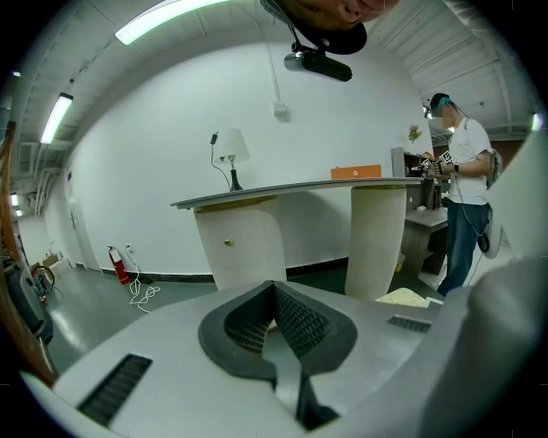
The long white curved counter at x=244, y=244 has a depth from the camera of 46 cm.
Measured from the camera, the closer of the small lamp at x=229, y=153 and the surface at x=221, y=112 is the small lamp at x=229, y=153.
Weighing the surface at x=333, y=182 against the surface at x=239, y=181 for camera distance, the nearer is the surface at x=333, y=182.
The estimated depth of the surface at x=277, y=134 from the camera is 83 cm.
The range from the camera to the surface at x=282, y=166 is 88 cm.
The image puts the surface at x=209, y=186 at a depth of 89 cm.
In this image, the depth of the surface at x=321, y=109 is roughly 78 cm.
